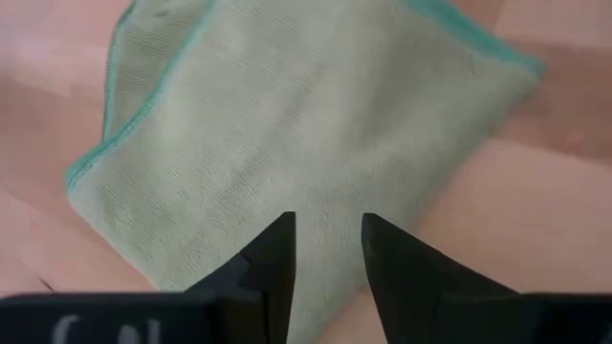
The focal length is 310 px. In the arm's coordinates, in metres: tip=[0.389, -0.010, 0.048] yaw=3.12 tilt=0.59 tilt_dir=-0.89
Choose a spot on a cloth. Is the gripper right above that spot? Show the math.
Cloth: at (311, 108)
Going straight down, the gripper lands at: (369, 214)
Error right in the image ≈ -0.031 m
Error up in the image ≈ 0.059 m
Image right, in the arm's axes = (cos(yaw), sin(yaw)) = (cos(3.12), sin(3.12)) = (-1.000, 0.022)
Image up, in the arm's axes = (-sin(yaw), cos(yaw)) = (-0.022, -1.000)
Move = error right × image right + error up × image up = -0.031 × (-1.000, 0.022) + 0.059 × (-0.022, -1.000) = (0.030, -0.060) m
Target = tip + move = (0.389, -0.010) + (0.030, -0.060) = (0.419, -0.070) m
Length of the move = √(0.030² + (-0.060)²) = 0.067 m
Lined up (within 0.02 m)? 0.067 ≥ 0.02, so no
